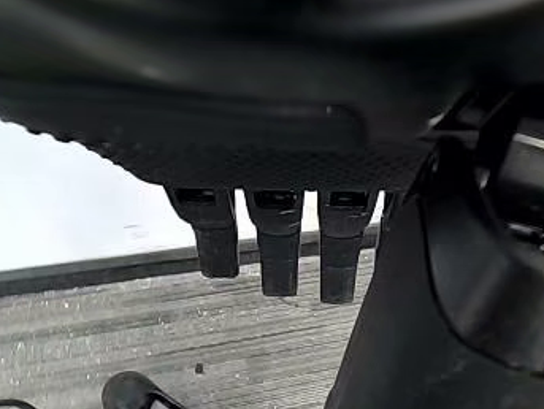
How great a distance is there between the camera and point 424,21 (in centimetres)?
5.0

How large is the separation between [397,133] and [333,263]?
0.093m

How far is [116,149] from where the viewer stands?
0.081m

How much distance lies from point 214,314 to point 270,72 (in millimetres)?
572

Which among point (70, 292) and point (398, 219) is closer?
point (398, 219)

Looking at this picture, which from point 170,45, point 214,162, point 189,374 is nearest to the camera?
point 170,45

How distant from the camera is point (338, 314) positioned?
60.9 centimetres

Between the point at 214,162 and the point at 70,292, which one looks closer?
the point at 214,162

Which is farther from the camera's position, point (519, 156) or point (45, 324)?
point (45, 324)

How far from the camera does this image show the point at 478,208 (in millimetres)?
60

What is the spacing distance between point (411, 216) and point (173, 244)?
0.539 meters

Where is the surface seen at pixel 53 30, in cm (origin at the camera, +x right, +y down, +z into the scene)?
(-2.2, -1.7, 5.5)

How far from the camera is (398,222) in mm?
70

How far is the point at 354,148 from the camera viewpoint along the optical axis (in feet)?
0.219

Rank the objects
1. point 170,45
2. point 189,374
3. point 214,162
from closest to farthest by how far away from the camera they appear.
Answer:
point 170,45 < point 214,162 < point 189,374

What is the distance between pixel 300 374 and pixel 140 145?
1.811 ft

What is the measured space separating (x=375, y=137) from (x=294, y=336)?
56.1 cm

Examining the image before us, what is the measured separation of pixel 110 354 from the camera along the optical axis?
0.578 m

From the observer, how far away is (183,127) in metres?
0.064

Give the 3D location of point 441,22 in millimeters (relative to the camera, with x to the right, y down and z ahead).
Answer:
(17, -18, 50)

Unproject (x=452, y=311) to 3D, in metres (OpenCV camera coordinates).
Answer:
(0.024, 0.014, 0.060)

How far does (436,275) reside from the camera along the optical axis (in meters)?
0.062

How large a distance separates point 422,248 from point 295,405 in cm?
55.5
